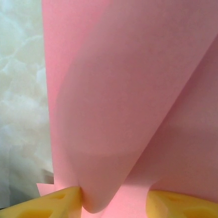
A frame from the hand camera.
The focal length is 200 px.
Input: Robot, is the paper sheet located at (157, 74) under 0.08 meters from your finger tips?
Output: yes
